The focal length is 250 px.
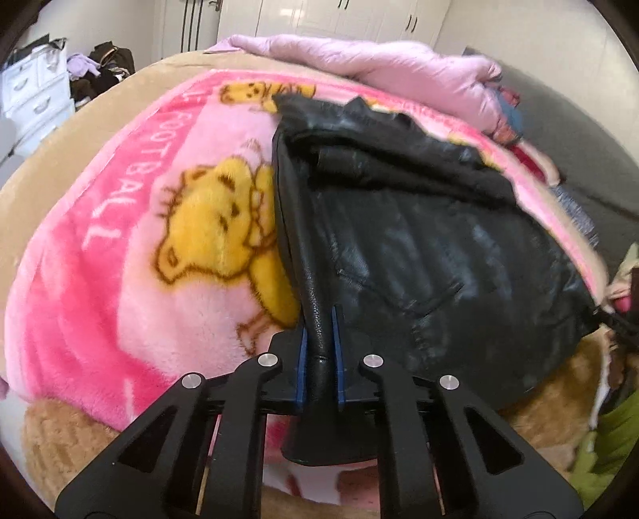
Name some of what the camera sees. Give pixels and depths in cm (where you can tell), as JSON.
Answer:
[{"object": "bed", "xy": [60, 168]}, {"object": "black leather jacket", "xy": [419, 256], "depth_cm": 20.2}, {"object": "pink bear-print blanket", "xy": [120, 280], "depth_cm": 13.5}]

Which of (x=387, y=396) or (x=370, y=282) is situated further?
(x=370, y=282)

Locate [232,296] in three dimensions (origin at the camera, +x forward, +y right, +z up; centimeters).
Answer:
(15.2, -5.7, -2.7)

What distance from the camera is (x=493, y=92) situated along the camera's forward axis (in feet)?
2.697

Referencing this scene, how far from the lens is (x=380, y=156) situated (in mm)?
273

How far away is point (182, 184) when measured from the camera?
0.672ft

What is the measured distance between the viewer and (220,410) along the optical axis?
2.42 inches

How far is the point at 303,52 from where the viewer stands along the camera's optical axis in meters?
0.860

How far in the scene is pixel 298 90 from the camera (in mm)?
462

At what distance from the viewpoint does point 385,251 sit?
19.4 cm

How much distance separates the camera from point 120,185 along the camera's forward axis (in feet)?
0.626

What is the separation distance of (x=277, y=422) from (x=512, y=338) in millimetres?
208

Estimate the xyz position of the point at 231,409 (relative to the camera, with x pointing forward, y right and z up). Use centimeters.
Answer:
(5.4, -2.4, -4.2)

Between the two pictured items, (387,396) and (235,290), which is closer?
(387,396)

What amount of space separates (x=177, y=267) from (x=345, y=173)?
185 mm

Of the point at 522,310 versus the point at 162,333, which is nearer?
the point at 162,333

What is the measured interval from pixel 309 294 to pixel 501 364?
0.170 meters
